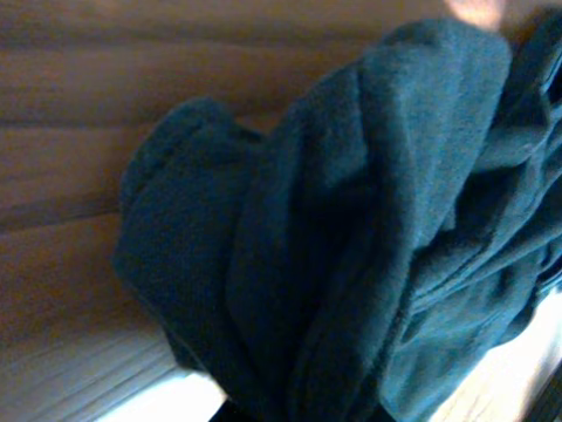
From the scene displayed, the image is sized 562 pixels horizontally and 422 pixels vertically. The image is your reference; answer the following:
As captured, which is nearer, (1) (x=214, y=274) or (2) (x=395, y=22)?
(1) (x=214, y=274)

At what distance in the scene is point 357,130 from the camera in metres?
0.077

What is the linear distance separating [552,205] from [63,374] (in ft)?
0.522

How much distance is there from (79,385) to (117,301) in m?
0.017

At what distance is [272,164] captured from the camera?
0.238 feet

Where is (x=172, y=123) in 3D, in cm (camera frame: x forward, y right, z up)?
(6.9, -2.0, 1.6)

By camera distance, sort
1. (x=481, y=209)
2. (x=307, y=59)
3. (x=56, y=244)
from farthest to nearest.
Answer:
(x=481, y=209)
(x=307, y=59)
(x=56, y=244)

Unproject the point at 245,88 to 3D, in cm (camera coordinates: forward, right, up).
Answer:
(7.7, -0.7, 2.5)

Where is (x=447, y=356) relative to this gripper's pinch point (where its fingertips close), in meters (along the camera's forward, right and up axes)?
(0.042, 0.060, -0.020)

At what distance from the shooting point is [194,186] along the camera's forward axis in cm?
7.1

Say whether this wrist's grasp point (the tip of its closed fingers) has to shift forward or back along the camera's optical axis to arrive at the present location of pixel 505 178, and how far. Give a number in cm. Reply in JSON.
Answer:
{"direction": "forward", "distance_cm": 2.2}

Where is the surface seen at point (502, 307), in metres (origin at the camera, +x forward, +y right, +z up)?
(0.140, 0.083, -0.036)

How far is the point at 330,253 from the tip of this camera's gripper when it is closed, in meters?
0.032

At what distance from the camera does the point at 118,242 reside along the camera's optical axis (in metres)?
0.071

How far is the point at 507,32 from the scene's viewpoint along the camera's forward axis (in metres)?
0.136

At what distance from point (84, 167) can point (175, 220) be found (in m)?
0.017

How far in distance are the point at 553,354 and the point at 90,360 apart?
0.482 metres

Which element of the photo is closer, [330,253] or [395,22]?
[330,253]

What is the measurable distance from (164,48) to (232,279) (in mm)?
42

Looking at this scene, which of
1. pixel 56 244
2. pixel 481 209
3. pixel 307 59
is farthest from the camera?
pixel 481 209

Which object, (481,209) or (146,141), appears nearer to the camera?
(146,141)

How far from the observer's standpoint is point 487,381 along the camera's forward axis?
0.849 ft

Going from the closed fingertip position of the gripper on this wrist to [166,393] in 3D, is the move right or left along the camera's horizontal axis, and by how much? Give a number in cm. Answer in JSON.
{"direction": "left", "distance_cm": 2.7}

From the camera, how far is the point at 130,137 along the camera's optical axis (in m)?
0.066

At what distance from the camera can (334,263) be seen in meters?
0.077

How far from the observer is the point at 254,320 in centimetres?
7.2

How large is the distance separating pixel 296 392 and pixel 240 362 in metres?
0.012
